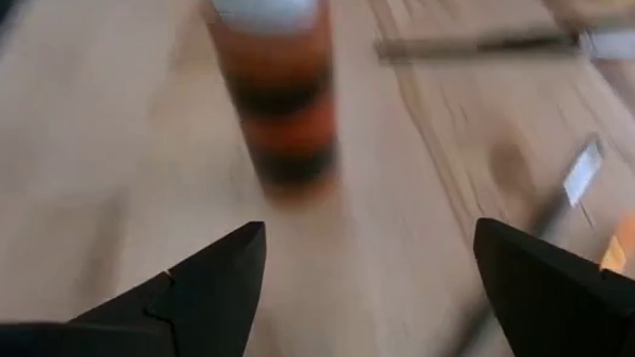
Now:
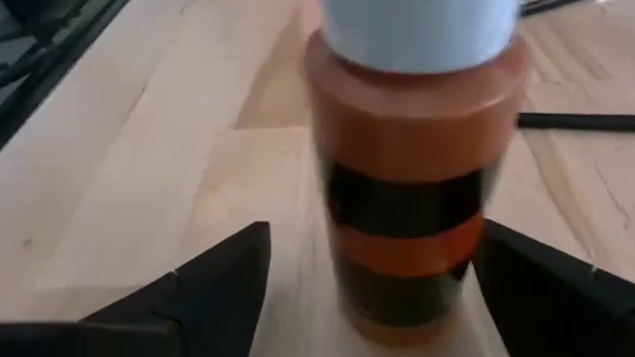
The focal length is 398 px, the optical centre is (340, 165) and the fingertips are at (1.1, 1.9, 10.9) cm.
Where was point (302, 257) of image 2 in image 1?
[231, 164]
